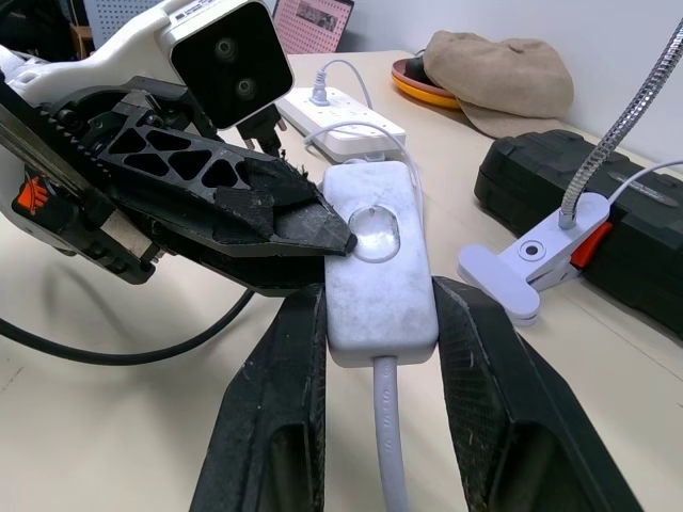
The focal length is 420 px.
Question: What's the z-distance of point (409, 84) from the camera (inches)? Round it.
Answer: 25 inches

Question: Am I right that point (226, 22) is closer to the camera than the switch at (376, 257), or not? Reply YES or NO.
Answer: NO

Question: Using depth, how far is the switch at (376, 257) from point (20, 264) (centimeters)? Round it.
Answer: 28 centimeters

